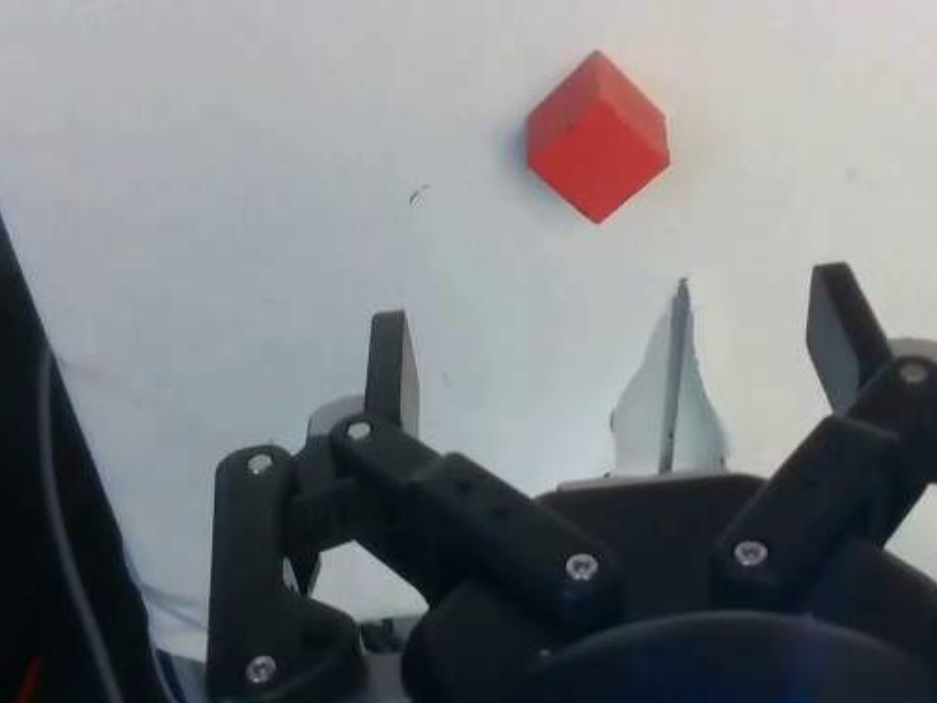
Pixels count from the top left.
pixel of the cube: (597, 133)
